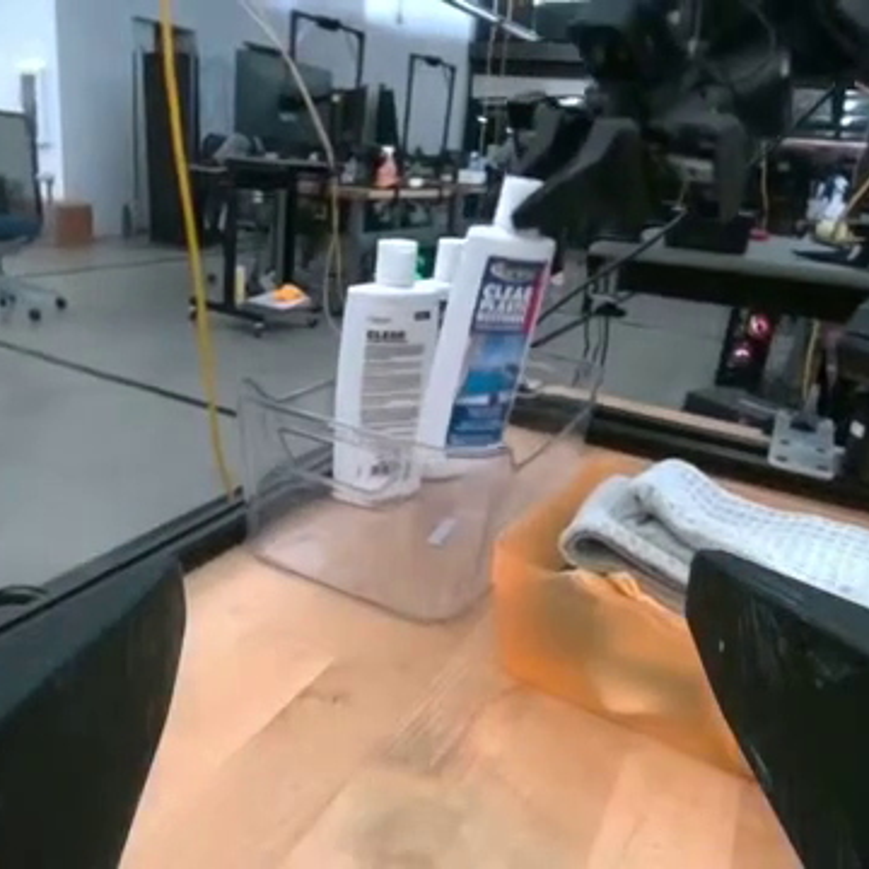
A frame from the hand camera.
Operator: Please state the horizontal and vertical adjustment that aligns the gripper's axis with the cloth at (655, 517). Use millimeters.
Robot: right: 143, down: 120
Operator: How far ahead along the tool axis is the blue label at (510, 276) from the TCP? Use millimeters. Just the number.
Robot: 369
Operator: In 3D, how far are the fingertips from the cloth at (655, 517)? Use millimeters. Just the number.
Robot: 330
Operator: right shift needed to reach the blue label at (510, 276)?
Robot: Yes
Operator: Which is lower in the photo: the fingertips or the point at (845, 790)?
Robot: The point at (845, 790)
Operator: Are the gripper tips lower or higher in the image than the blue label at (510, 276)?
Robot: Lower
